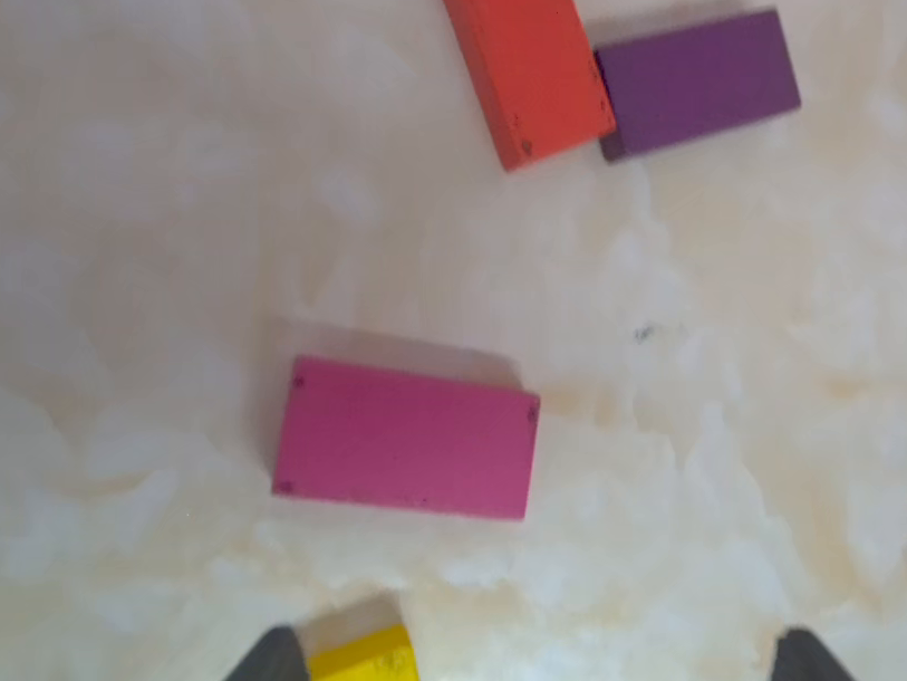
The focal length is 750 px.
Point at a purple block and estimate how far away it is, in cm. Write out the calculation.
Pixel: (698, 82)
Edges: (677, 29), (704, 135)
Size in the image = sqrt((704 - 677)^2 + (135 - 29)^2) = 109 px
True size ≈ 2.9 cm
Depth = focal length * true size / size in the image = 750 * 2.9 / 109 = 20.0 cm
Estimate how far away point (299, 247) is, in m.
0.187
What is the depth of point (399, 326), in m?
0.193
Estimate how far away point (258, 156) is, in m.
0.185
